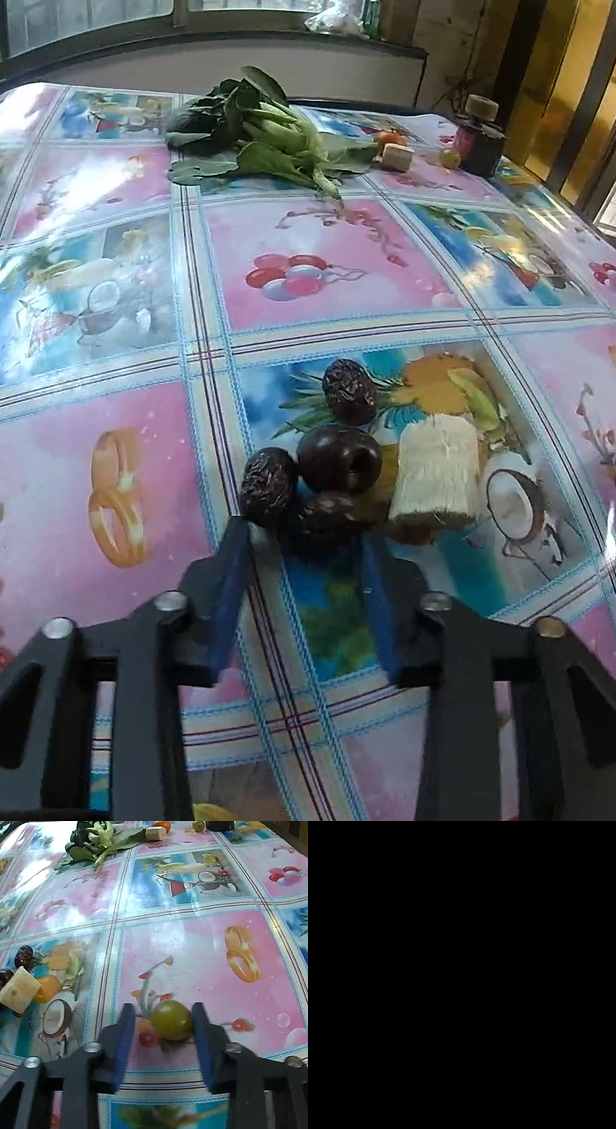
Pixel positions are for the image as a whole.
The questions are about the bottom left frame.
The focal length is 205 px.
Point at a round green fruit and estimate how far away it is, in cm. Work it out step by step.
Position in the image: (171, 1020)
Endpoints: (151, 1025), (190, 1016)
Apparent span = √((190 − 151)² + (1025 − 1016)²) = 40 px
Actual span ≈ 2.3 cm
Depth = focal length × actual span ÷ apparent span = 205 × 2.3 ÷ 40 = 11.8 cm
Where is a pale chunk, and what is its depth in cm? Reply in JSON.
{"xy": [156, 833], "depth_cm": 29.8}
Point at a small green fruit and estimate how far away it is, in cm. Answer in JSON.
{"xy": [198, 825], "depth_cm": 31.1}
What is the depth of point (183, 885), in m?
0.213
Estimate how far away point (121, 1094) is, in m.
0.103
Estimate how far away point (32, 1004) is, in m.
0.153
